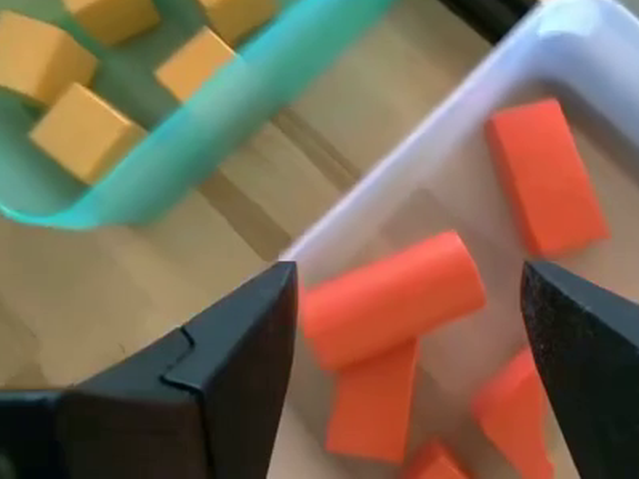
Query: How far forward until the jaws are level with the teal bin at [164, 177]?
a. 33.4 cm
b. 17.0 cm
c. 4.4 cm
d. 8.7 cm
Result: d.
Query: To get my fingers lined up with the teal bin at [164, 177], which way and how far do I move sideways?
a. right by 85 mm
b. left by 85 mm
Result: b.
